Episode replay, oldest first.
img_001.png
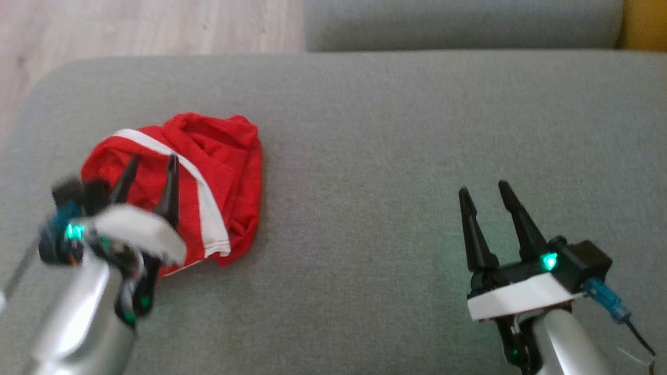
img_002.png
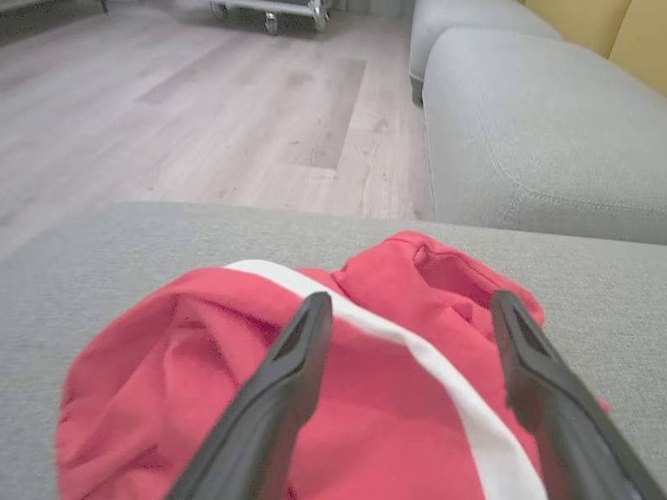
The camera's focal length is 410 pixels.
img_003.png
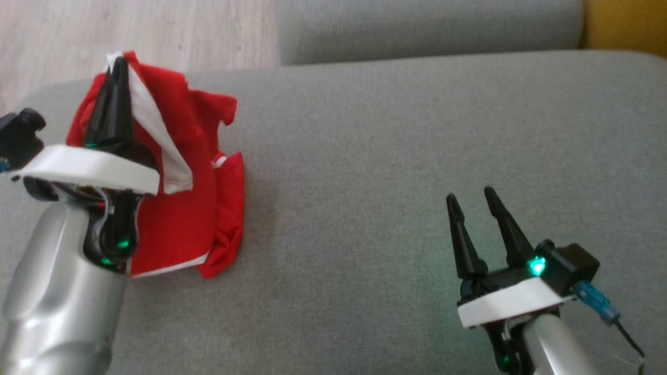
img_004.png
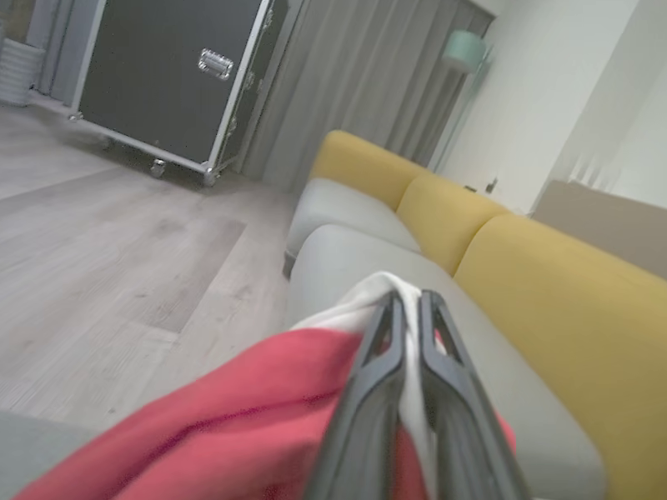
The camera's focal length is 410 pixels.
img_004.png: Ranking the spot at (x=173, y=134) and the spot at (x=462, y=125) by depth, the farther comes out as the spot at (x=462, y=125).
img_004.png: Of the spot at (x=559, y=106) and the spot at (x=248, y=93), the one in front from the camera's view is the spot at (x=559, y=106).
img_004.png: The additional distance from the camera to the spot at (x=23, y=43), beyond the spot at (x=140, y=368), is 1.51 meters.
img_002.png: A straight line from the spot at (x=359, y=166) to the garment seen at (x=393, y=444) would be 1.14 meters long.
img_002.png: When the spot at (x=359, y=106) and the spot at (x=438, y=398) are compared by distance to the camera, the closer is the spot at (x=438, y=398).
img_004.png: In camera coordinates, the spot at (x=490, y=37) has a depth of 3.15 meters.
